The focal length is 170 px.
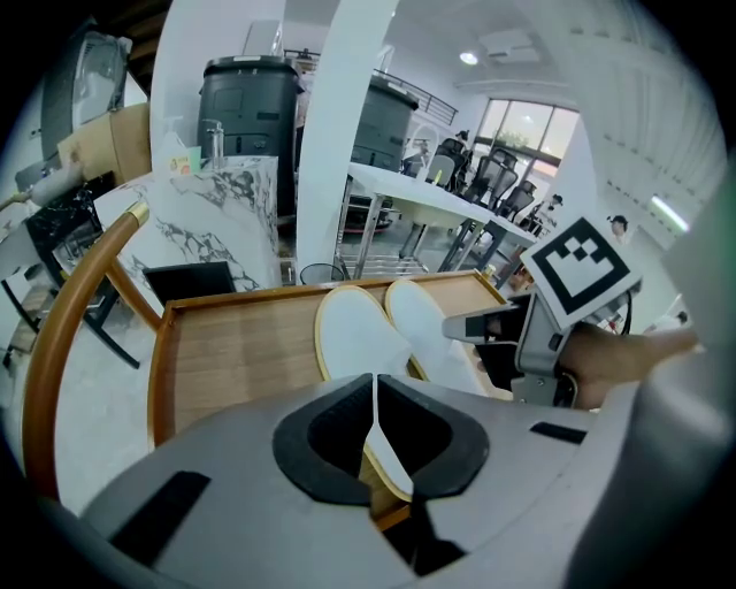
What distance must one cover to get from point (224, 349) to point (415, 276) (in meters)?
0.329

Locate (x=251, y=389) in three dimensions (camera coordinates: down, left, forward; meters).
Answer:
(0.102, 0.128, 0.148)

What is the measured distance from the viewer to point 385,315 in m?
0.259

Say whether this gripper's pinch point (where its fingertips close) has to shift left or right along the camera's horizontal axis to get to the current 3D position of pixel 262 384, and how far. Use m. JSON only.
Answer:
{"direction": "left", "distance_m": 0.126}

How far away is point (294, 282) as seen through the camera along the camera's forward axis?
995 mm

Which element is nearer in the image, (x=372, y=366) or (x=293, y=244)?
(x=372, y=366)

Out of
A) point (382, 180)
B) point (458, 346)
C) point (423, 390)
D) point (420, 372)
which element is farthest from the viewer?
point (382, 180)

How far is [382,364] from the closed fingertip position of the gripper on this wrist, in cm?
10.0

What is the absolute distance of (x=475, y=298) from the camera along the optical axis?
0.366 meters

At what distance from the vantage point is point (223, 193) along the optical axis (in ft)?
0.838

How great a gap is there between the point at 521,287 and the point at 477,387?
3.032m

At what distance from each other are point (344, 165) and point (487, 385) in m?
0.874

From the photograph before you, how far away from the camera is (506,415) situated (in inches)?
1.89

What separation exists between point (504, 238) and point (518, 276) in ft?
5.782

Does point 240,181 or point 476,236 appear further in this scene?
point 476,236

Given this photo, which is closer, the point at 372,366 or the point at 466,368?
the point at 372,366

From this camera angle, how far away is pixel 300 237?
2.679 feet

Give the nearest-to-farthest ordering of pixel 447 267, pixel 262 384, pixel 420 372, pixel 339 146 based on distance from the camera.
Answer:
pixel 262 384 < pixel 420 372 < pixel 339 146 < pixel 447 267

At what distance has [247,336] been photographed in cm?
18.2

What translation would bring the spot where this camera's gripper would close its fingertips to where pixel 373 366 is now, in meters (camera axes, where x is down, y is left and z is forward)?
(0.035, 0.007, 0.089)

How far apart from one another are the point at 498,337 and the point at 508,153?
92.70 inches

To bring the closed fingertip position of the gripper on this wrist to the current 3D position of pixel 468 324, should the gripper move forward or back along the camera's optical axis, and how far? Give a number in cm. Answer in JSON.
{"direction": "forward", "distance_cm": 4.9}

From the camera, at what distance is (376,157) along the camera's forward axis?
0.915 metres

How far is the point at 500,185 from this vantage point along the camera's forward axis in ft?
5.120

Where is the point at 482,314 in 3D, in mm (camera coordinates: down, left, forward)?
(20, -101, 145)

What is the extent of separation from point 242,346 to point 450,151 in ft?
9.213

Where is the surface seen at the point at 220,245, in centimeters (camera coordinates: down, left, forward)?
(-11.0, 35.4, 32.1)
